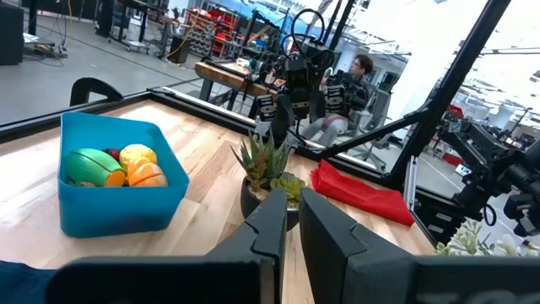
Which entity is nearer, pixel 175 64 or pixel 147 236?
pixel 147 236

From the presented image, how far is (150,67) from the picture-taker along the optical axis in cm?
501.4

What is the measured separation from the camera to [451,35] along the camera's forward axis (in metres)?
3.814

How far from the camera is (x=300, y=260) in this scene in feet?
1.210

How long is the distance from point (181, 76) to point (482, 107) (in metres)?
4.920

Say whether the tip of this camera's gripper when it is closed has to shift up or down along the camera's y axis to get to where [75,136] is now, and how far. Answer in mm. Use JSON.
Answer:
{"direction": "up", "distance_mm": 44}

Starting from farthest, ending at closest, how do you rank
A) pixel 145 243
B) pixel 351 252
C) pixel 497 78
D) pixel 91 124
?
1. pixel 497 78
2. pixel 91 124
3. pixel 145 243
4. pixel 351 252

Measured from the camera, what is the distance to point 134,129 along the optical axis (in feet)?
1.370

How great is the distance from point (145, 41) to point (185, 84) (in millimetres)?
1735

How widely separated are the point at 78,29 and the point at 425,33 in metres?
6.239

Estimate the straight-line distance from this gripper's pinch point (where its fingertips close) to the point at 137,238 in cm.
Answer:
26.2

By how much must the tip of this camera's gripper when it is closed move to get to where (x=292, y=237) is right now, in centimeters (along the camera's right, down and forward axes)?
(2.1, 10.6, 30.0)

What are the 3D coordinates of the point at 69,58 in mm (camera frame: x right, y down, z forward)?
(-2885, -1365, 3857)

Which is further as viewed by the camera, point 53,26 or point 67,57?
point 53,26

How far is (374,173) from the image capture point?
0.805m

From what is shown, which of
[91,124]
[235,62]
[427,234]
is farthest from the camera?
[235,62]

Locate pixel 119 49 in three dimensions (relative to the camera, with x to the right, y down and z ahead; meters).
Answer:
(-2.929, -2.017, 5.206)

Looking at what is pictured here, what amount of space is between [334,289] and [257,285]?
3.9cm

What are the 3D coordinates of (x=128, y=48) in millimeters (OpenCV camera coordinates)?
(-2913, -2154, 5518)

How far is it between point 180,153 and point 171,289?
518 mm

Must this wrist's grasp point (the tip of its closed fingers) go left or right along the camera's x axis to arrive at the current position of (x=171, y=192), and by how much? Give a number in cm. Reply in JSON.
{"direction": "left", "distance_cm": 12.1}

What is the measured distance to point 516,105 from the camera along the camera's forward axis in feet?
12.137

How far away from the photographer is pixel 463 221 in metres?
0.800

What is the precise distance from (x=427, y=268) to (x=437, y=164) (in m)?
5.487

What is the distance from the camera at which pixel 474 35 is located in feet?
2.070

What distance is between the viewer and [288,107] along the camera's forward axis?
668 millimetres

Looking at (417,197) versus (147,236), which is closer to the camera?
(147,236)
